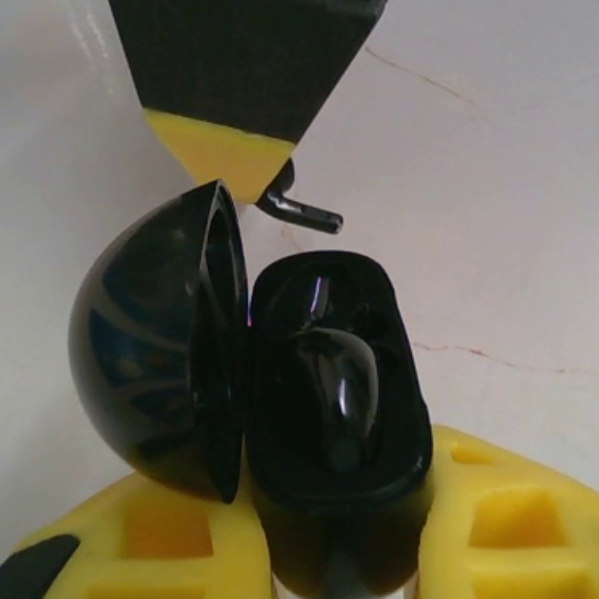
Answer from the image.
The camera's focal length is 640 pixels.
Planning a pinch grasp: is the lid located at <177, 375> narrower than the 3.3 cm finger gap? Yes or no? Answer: No.
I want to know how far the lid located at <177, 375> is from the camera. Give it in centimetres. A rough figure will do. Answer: Seen from the camera, the lid located at <177, 375> lies at a depth of 7 cm.
